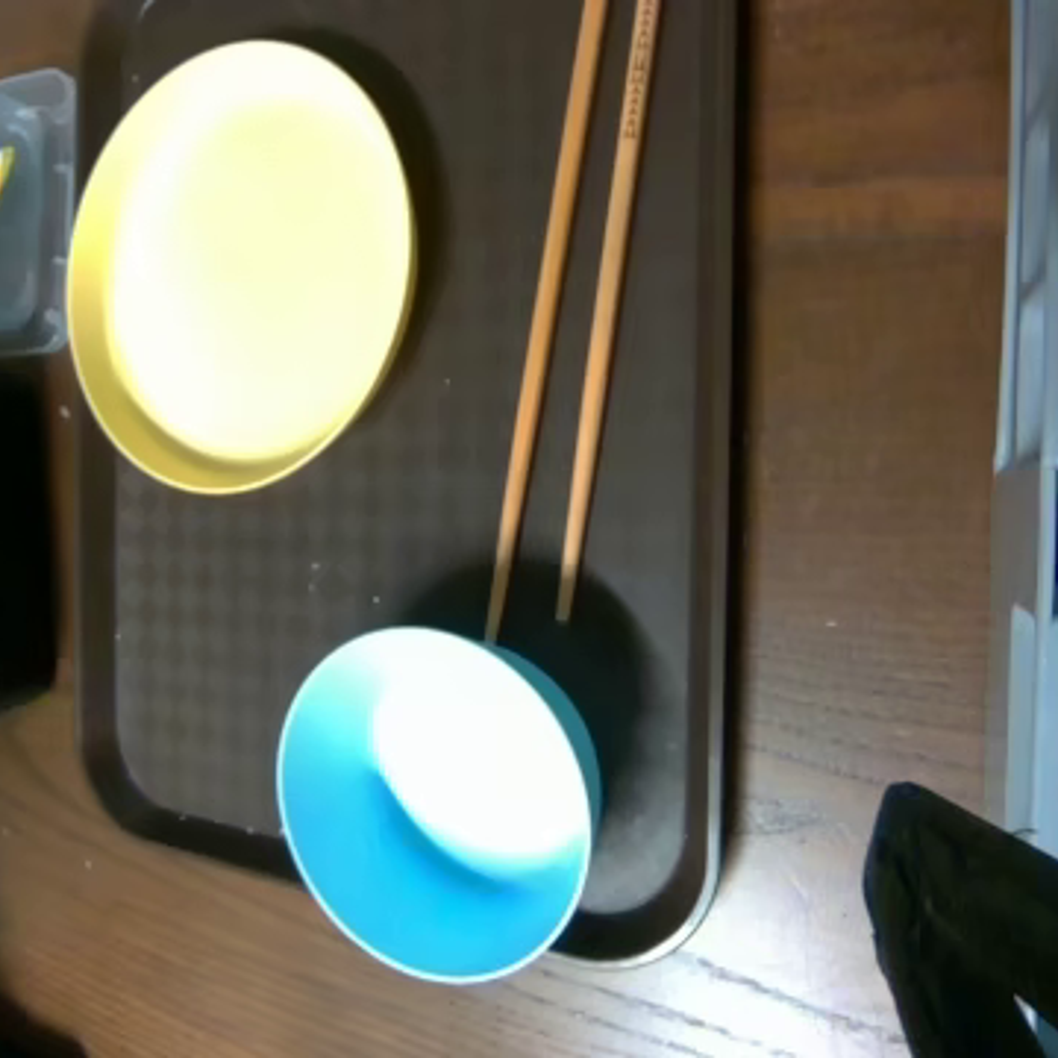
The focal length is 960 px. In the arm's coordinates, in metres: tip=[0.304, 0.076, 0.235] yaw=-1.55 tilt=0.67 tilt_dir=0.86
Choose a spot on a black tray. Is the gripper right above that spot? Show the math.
Black tray: at (236, 583)
Spot straight below the gripper: (788, 635)
Offset right in the picture: about -0.225 m
Offset up in the picture: about 0.009 m
Picture right, in the arm's axes = (cos(yaw), sin(yaw)) = (cos(-1.55), sin(-1.55)) = (0.021, -1.000)
Picture up, in the arm's axes = (-sin(yaw), cos(yaw)) = (1.000, 0.021)
Move = offset right * picture right + offset up * picture up = -0.225 * (0.021, -1.000) + 0.009 * (1.000, 0.021) = (0.004, 0.225) m
Goal = tip + move = (0.304, 0.076) + (0.004, 0.225) = (0.308, 0.301) m
Distance to move = sqrt(0.004^2 + 0.225^2) = 0.225 m
Lined up (within 0.02 m)? 0.225 >= 0.02, so no
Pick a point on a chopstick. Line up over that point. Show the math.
Chopstick: at (589, 471)
Spot straight below the gripper: (788, 635)
Offset right in the picture: about -0.065 m
Offset up in the picture: about 0.053 m
Picture right, in the arm's axes = (cos(yaw), sin(yaw)) = (cos(-1.55), sin(-1.55)) = (0.021, -1.000)
Picture up, in the arm's axes = (-sin(yaw), cos(yaw)) = (1.000, 0.021)
Move = offset right * picture right + offset up * picture up = -0.065 * (0.021, -1.000) + 0.053 * (1.000, 0.021) = (0.052, 0.066) m
Goal = tip + move = (0.304, 0.076) + (0.052, 0.066) = (0.356, 0.142) m
Distance to move = sqrt(0.052^2 + 0.066^2) = 0.084 m
Lined up to begin with (within 0.02 m)? 0.084 >= 0.02, so no
